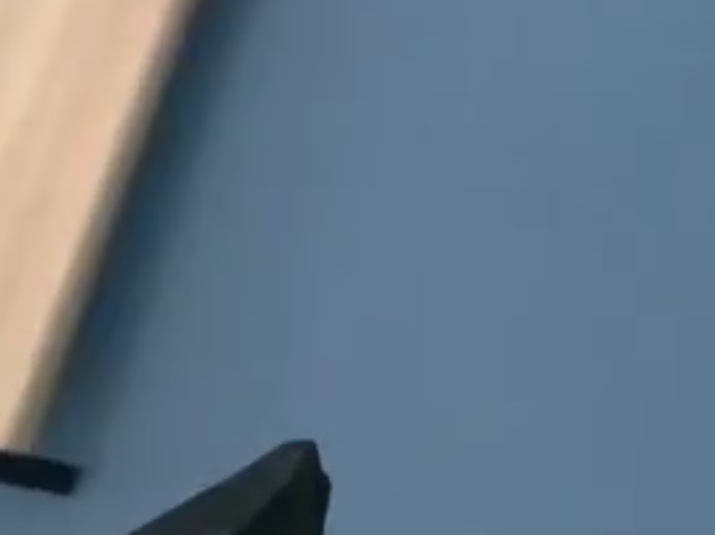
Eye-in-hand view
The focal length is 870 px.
what depth is the point at (469, 394) at
I need it in centimetres.
Answer:
32.0
depth from camera for the point at (46, 183)
I need it in centimetres.
Answer:
35.2
More than 60 cm between the camera and the point at (427, 172)?
Answer:
Nope.
Say the depth of the point at (611, 300). I need it in centimetres.
Answer:
31.9
please estimate depth for the point at (320, 247)
I need it in centimetres.
Answer:
36.1
Report the point-to-point distance between the point at (309, 359) and the point at (46, 183). I need it in centimetres.
Answer:
12.0
Please report the distance between the lens and the point at (309, 359). I need it in centimetres.
Answer:
34.2
